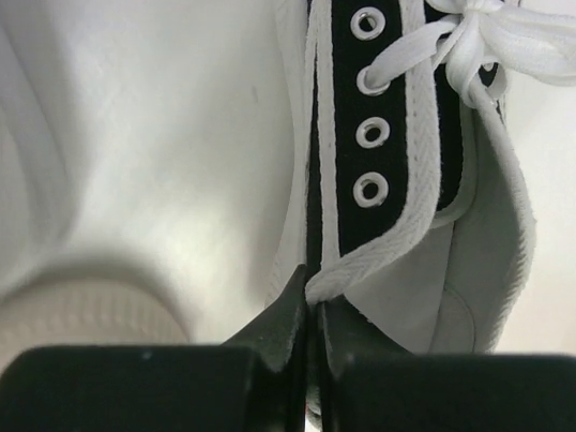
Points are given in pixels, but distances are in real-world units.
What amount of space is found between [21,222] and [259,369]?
165 millimetres

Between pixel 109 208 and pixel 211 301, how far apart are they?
6.4 cm

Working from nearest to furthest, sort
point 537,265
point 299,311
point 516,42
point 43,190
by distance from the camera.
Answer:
point 299,311
point 516,42
point 43,190
point 537,265

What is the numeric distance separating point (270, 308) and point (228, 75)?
0.347 ft

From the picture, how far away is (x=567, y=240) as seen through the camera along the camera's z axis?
25.6cm

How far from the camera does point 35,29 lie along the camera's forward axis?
0.490 feet

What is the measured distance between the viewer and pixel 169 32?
160 millimetres

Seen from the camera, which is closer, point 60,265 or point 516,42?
point 516,42

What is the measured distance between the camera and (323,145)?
0.123m

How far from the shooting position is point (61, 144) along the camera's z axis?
0.537 ft

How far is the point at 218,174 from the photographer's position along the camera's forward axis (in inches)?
7.24

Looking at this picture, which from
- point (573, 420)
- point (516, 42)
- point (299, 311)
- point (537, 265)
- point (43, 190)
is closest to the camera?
point (573, 420)

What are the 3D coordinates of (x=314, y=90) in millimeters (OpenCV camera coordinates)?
(9, -41, 136)

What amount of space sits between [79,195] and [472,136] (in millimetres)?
151

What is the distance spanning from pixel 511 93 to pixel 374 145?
0.135 metres

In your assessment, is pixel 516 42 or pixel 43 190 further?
pixel 43 190

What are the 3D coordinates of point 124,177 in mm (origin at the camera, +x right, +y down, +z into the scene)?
(-66, -16, 174)

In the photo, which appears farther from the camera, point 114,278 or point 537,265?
point 537,265

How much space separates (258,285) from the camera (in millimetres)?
208

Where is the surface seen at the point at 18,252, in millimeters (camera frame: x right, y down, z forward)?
(-108, 15, 174)

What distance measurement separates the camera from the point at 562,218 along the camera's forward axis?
0.812ft

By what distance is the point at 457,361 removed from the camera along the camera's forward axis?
33mm

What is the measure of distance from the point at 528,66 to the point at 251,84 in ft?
0.336
